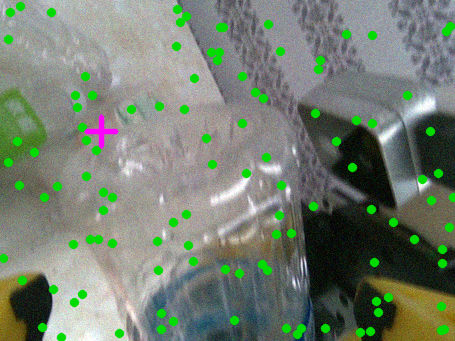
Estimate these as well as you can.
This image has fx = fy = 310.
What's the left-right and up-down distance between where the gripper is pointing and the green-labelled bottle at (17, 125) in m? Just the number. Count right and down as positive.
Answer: [-0.131, -0.011]
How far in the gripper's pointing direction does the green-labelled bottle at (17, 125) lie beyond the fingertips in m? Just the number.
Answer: 0.141
